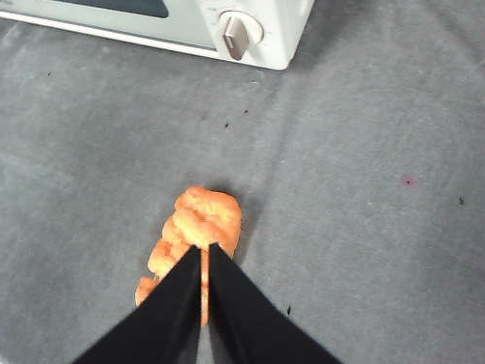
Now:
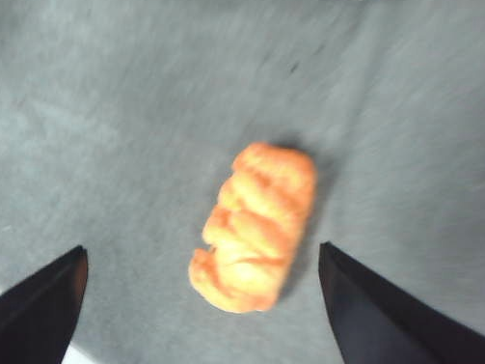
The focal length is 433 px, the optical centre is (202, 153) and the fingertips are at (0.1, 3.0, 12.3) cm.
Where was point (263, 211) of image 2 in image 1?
[198, 242]
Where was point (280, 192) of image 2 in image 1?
[212, 227]
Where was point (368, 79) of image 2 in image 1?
[283, 136]
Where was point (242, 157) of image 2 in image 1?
[182, 199]
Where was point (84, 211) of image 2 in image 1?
[39, 251]
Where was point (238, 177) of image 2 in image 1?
[179, 214]
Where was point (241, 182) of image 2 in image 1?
[181, 218]
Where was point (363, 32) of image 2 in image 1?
[280, 98]
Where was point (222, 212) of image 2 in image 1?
[164, 244]
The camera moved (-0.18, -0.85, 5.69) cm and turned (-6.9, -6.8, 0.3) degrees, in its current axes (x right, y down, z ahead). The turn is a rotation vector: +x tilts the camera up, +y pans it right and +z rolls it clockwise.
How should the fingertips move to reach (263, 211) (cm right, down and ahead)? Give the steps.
Same point in image 1: (198, 242)
Lens distortion: small
With the camera's turn undone = (198, 242) rotated by (6.9, 6.8, -0.3) degrees = (250, 189)
Shift in y = 189 - 211 = -22 px
Pixels from centre = 189 - 153 = 36 px
Depth = (focal length * move down - pixels from centre * move ahead) / shift = (433 * (-0.85) - 36 * 5.69) / (-22) = (-368.05 - 204.84) / (-22) = -572.89 / (-22) = 26.0 cm
Right of the camera = (x - centre x) * depth / focal length = (263 - 202) * 26.0 / 433 = 3.7 cm
Down from the camera = (y - centre y) * depth / focal length = (211 - 153) * 26.0 / 433 = 3.5 cm
From the fingertips = (right, down, depth) - fingertips = (3.7, 3.5, 26.0) - (0.1, 3.0, 12.3) = (3.6, 0.5, 13.7) cm
If I closed now, would that point be between the fingertips? no
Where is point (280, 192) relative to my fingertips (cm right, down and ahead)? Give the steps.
Same point in image 1: (212, 227)
Lens distortion: small
With the camera's turn undone = (212, 227) rotated by (6.9, 6.8, -0.3) degrees = (264, 174)
Shift in y = 174 - 192 = -18 px
Pixels from centre = 174 - 153 = 21 px
Depth = (focal length * move down - pixels from centre * move ahead) / shift = (433 * (-0.85) - 21 * 5.69) / (-18) = (-368.05 - 119.49) / (-18) = -487.54 / (-18) = 27.1 cm
Right of the camera = (x - centre x) * depth / focal length = (280 - 202) * 27.1 / 433 = 4.9 cm
Down from the camera = (y - centre y) * depth / focal length = (192 - 153) * 27.1 / 433 = 2.4 cm
From the fingertips = (right, down, depth) - fingertips = (4.9, 2.4, 27.1) - (0.1, 3.0, 12.3) = (4.8, -0.6, 14.8) cm
If I closed now, would that point be between the fingertips? no
